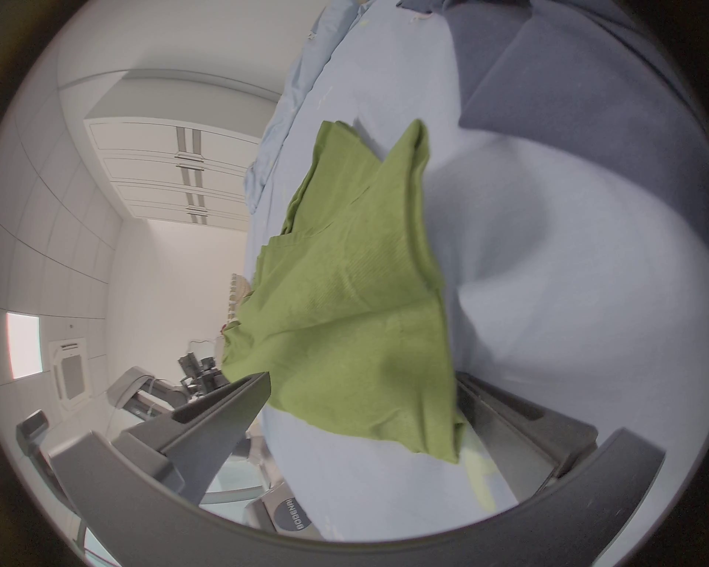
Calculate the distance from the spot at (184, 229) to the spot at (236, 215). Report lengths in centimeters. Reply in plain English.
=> 87.8cm or so.
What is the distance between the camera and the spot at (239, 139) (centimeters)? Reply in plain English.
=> I'd estimate 96.3cm.
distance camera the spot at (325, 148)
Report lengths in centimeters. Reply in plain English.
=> About 16.4cm.
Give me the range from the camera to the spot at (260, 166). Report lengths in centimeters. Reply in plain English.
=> Roughly 71.4cm.
